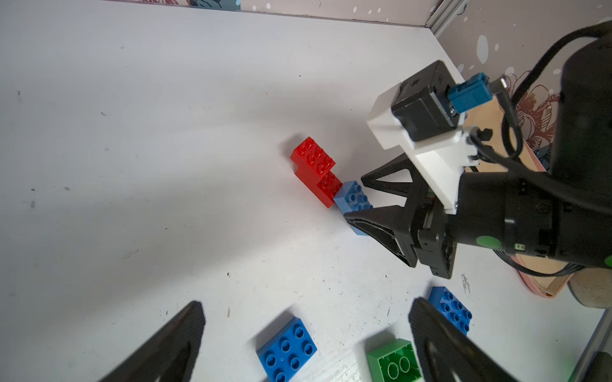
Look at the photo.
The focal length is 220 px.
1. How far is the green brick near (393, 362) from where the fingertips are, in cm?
Around 20.8 centimeters to the green brick near (393, 362).
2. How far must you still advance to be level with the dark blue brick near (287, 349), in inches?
Around 2.0 inches forward.
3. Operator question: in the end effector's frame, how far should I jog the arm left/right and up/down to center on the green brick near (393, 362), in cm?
The gripper should go 9.6 centimeters right and 17.3 centimeters down.
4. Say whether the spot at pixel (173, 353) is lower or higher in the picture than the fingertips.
In the picture, the spot at pixel (173, 353) appears lower than the fingertips.
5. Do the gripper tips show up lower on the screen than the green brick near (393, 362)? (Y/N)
N.
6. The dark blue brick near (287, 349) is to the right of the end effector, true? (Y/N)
N
